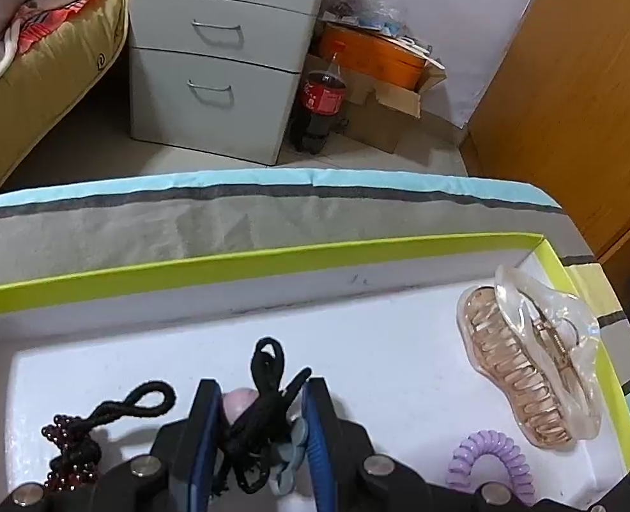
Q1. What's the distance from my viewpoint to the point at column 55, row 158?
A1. Close to 79.1 centimeters.

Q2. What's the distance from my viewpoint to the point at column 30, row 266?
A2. Close to 13.0 centimeters.

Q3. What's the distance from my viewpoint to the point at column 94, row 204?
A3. Close to 15.7 centimeters.

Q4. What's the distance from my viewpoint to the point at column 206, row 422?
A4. Close to 8.9 centimeters.

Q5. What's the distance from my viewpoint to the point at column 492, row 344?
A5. Close to 15.4 centimeters.

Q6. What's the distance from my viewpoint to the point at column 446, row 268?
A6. Close to 18.0 centimeters.

